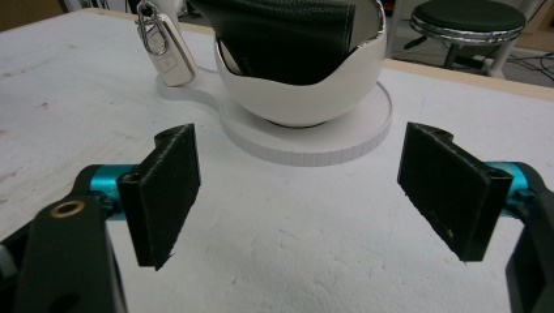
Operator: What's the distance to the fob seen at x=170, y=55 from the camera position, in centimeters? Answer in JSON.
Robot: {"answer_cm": 28.6}
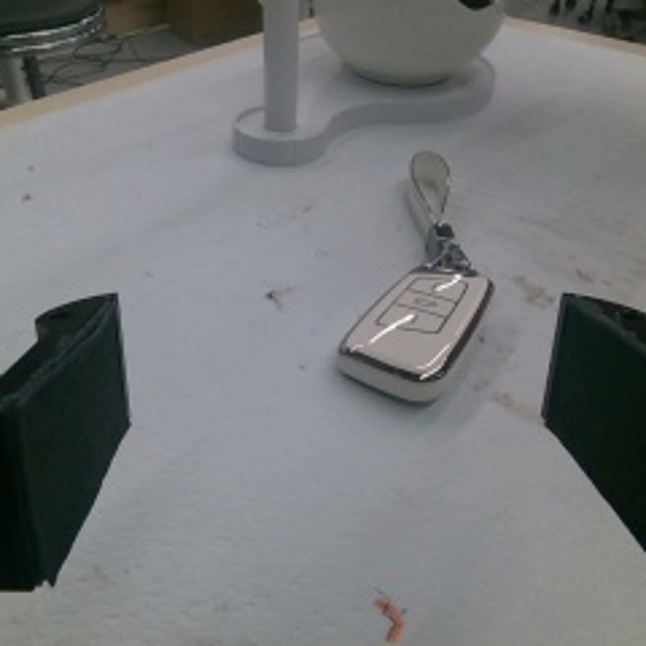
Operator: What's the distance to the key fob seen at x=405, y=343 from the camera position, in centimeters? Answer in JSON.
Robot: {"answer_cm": 20.5}
